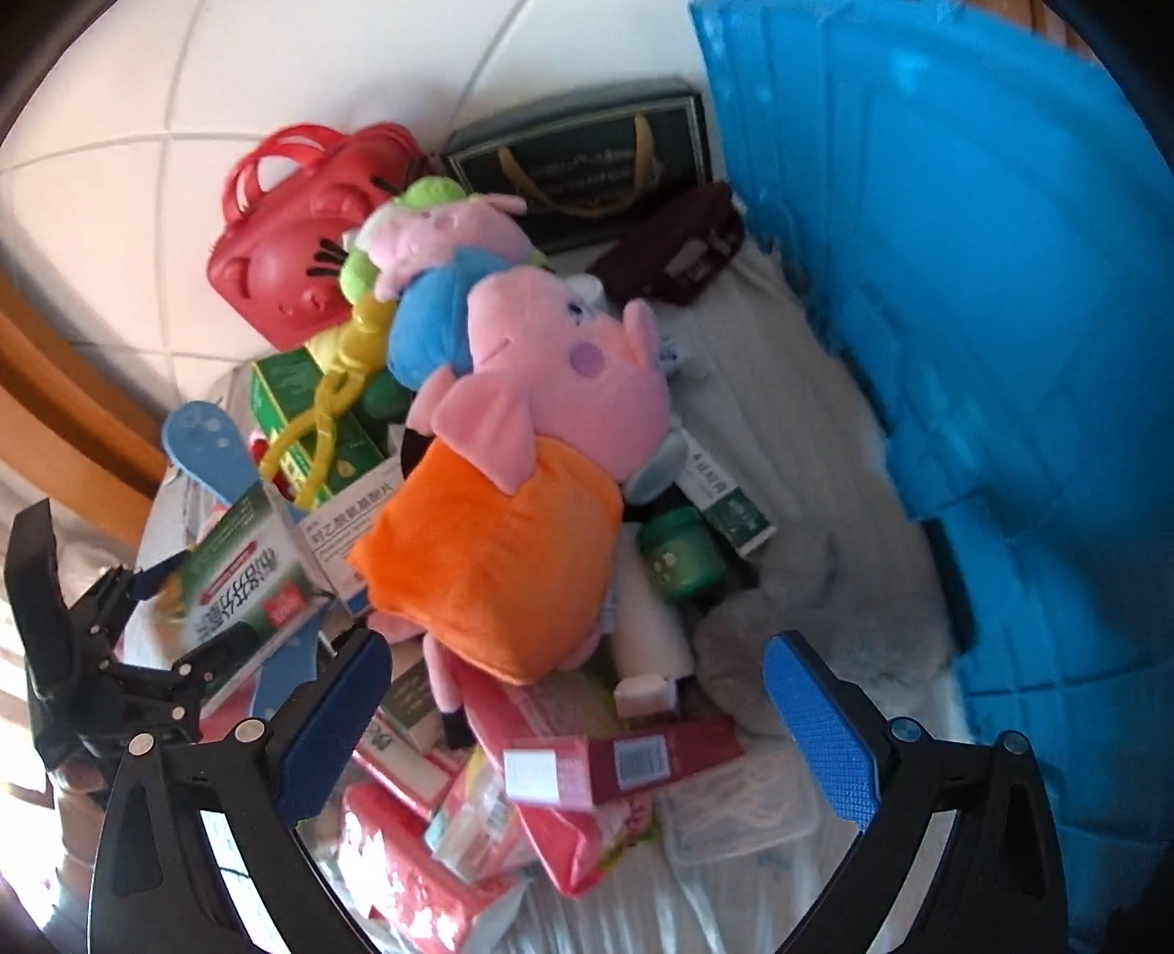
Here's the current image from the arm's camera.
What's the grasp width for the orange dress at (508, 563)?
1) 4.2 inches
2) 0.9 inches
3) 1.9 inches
1
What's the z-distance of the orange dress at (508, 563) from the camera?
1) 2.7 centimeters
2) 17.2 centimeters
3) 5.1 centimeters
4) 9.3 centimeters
2
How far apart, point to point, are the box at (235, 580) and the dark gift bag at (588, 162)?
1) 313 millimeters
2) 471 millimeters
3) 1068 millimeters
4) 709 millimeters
2
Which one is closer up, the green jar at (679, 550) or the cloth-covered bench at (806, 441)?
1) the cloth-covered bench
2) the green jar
2
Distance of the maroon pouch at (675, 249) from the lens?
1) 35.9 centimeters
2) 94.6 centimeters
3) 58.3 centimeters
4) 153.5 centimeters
1
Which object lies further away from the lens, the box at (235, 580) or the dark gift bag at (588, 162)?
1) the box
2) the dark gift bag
2
